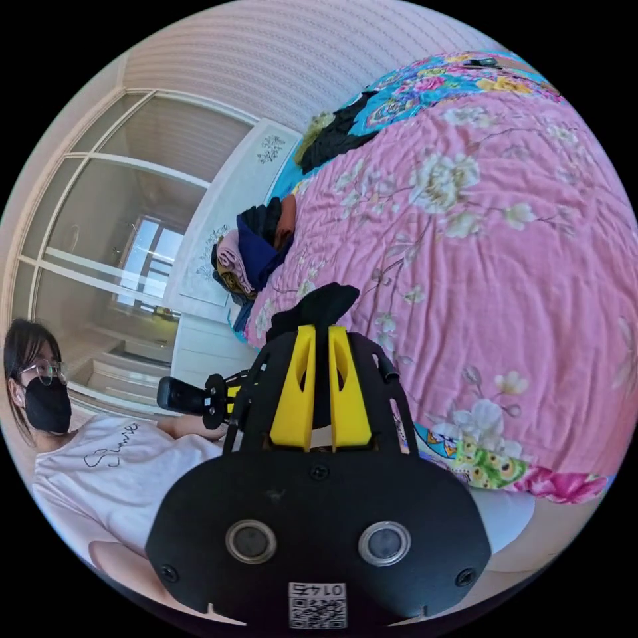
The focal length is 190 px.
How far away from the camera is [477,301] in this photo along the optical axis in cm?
18.7

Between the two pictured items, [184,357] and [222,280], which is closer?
[222,280]

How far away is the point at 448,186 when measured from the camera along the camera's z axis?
23.3 centimetres

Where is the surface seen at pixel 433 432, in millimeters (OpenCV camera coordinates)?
(153, 145, 203)

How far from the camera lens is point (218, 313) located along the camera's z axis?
3.958 feet

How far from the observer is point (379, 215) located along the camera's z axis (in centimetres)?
35.9

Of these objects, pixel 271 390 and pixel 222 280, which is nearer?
pixel 271 390

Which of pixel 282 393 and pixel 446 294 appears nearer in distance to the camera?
pixel 282 393

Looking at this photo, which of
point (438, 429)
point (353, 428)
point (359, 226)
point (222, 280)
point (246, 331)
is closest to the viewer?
point (353, 428)

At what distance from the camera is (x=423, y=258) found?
10.30 inches

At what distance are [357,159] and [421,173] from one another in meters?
0.302

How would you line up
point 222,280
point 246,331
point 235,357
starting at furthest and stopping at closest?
point 235,357
point 246,331
point 222,280

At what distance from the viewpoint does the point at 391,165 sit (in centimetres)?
34.5

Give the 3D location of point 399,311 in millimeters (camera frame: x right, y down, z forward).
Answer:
(124, -24, 281)

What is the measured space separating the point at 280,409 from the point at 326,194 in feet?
2.241

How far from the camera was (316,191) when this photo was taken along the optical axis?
62.1 cm

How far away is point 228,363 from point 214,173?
1579 mm

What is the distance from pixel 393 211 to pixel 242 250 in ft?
1.952

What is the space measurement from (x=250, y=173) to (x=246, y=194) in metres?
0.195

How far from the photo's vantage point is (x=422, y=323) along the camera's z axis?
0.812 ft

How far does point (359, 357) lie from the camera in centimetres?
9.2

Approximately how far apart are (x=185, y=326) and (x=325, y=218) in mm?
1291

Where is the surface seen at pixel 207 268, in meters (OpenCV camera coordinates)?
(-0.774, -0.390, 1.101)
